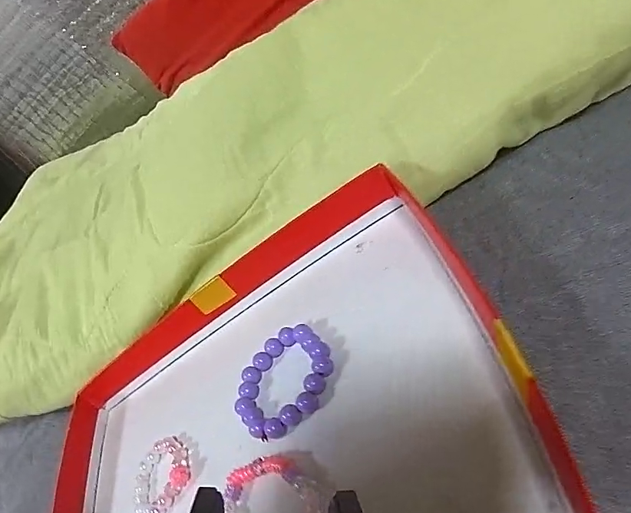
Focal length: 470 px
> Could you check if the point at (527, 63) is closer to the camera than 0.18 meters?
no
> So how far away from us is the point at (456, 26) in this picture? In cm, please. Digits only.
25.0
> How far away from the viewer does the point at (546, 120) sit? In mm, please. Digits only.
242
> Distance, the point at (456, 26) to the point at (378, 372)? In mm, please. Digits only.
206
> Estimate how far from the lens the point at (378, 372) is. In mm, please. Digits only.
195
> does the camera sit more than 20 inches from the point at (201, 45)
yes
